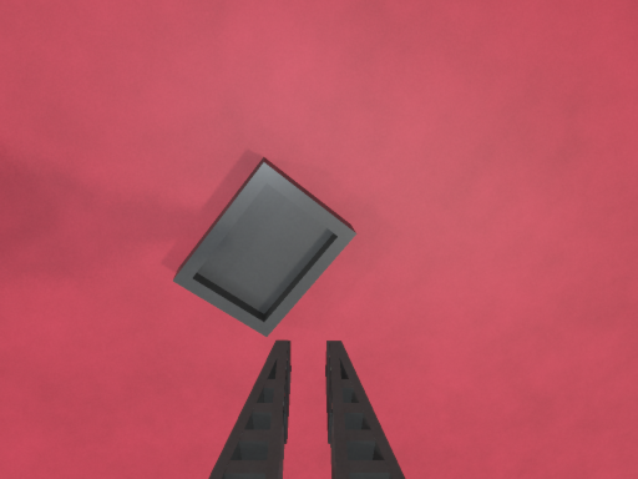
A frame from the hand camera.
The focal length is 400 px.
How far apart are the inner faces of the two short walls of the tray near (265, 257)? about 2.7 in
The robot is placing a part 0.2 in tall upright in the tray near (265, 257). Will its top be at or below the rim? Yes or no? yes
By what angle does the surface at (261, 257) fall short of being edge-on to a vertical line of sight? about 90 degrees
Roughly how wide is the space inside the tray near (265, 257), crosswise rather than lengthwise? about 1.9 in
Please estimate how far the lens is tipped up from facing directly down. about 22 degrees
